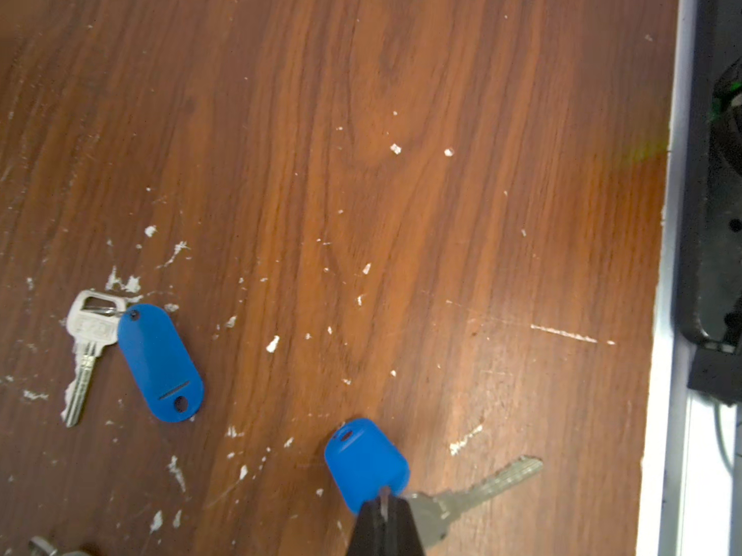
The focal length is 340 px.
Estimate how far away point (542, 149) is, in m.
0.16
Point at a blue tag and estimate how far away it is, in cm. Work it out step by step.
Position in the image: (160, 364)
Endpoints: (130, 306), (188, 418)
Size in the image = sqrt((188 - 130)^2 + (418 - 306)^2) = 126 px
Actual size ≈ 5.0 cm
Depth = focal length * actual size / size in the image = 340 * 5.0 / 126 = 13.5 cm
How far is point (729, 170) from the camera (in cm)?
15.8
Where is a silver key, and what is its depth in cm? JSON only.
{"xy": [92, 321], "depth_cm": 14.3}
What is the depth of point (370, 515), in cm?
8.2
